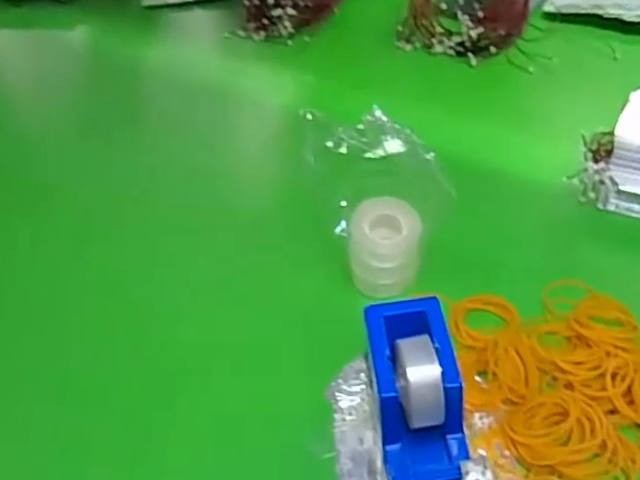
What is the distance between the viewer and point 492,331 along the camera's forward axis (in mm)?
444

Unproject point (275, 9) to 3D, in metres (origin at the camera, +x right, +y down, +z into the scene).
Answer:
(-0.052, -0.280, 0.777)

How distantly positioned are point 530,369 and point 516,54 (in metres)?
0.439

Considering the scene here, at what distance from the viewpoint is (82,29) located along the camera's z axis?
92.6 centimetres

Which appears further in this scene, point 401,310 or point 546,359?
point 546,359

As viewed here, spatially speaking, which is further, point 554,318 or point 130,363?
point 130,363

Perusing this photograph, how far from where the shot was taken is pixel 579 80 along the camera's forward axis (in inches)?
26.88

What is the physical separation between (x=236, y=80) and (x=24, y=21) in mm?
287

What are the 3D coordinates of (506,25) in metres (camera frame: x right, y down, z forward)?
(0.220, -0.253, 0.726)

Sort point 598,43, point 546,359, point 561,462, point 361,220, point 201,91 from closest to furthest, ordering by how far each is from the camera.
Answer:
point 561,462 → point 546,359 → point 361,220 → point 598,43 → point 201,91

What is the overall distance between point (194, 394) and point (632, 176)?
30.20 inches

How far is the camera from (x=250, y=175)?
1.029m

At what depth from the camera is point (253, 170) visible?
102.3 centimetres

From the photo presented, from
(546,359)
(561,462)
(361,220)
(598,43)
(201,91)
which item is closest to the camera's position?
(561,462)

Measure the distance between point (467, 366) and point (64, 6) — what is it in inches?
30.38

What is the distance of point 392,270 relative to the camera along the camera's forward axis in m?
0.474

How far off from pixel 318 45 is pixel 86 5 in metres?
0.356

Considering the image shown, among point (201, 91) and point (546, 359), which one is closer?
point (546, 359)

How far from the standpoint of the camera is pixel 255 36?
0.796m

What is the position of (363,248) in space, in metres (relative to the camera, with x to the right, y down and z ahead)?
(0.033, 0.007, 0.472)

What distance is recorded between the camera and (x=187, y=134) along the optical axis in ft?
3.320

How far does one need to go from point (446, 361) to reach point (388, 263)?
13.4 cm

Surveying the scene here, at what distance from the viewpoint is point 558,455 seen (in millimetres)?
365
